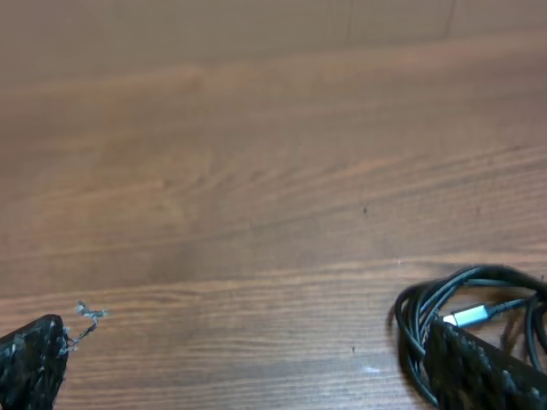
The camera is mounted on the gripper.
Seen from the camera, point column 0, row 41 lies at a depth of 0.50 m.
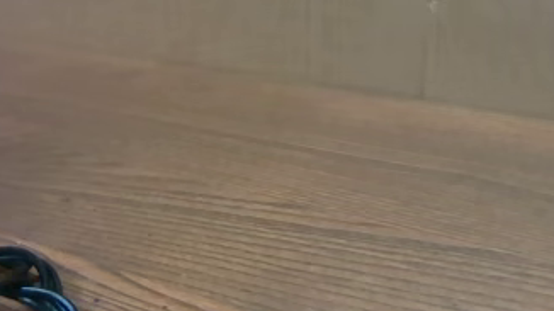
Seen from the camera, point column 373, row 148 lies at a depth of 0.53 m.
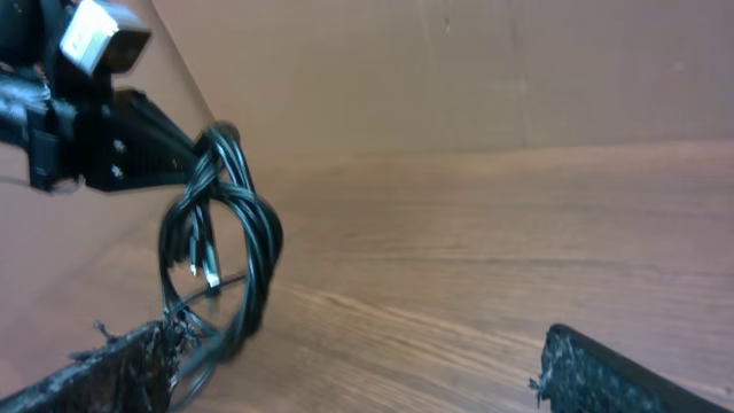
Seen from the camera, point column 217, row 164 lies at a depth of 0.22 m.
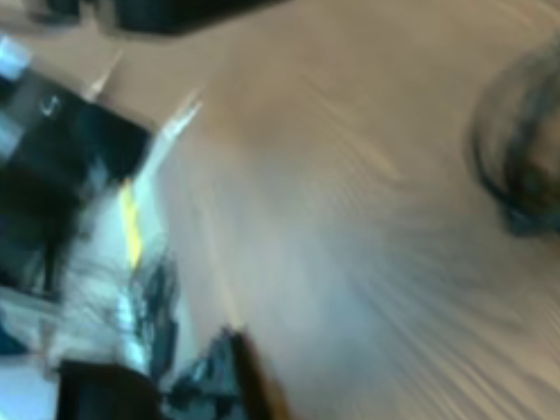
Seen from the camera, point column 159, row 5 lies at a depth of 0.21 m.
